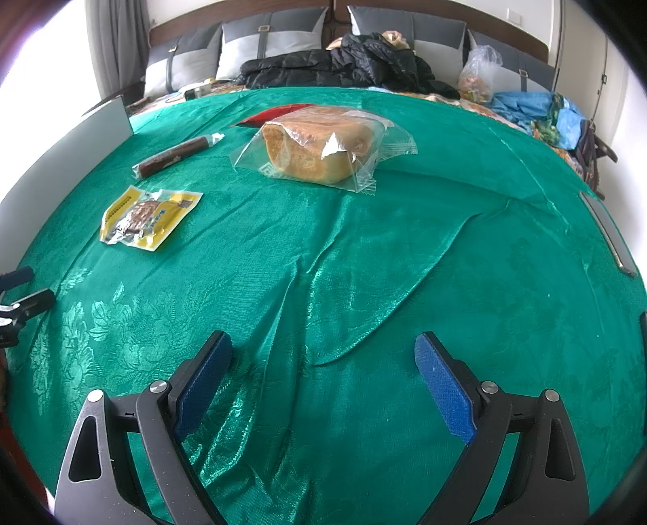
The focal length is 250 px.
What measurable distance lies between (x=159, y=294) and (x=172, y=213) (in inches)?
2.92

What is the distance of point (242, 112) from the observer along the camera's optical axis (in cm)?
32.5

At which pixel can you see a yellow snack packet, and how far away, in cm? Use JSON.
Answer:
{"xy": [149, 216], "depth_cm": 16.7}

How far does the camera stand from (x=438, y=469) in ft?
0.247

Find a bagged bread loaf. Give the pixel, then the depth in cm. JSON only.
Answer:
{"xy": [318, 150], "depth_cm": 15.9}

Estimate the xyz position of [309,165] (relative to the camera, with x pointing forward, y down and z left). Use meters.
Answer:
(0.176, -0.077, 0.009)

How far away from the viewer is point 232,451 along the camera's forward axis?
83 mm

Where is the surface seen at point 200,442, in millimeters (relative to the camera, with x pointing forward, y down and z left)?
(84, 78, 54)

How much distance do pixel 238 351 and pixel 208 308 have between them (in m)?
0.032

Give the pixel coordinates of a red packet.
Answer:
(279, 112)

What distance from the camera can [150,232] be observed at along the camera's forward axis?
0.156 m

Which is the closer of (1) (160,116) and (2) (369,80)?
(1) (160,116)

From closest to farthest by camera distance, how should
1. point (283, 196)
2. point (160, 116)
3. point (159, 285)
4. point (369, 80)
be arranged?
point (159, 285) < point (283, 196) < point (160, 116) < point (369, 80)

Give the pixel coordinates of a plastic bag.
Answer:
[479, 77]

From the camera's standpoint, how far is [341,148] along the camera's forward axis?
0.475ft

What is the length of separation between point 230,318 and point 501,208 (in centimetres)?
22.9

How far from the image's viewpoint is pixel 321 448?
86 mm

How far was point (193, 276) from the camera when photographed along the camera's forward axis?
0.455 ft

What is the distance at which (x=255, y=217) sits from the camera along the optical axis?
0.554 ft

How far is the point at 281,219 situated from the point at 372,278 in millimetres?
74
